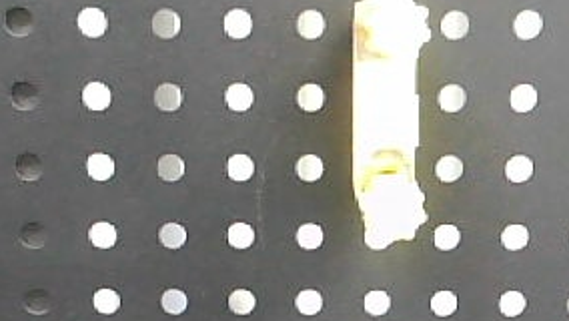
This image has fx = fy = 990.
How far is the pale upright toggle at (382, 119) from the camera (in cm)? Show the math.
Physical size: about 1.4 cm
Endpoints: (353, 119), (419, 121)
Size in the image = sqrt((419 - 353)^2 + (121 - 119)^2) = 66 px
Distance from the camera = focal length * physical size / size in the image = 990 * 1.4 / 66 = 21.0 cm
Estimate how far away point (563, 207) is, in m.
0.23
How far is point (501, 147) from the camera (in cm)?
22.7
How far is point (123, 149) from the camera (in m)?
0.23
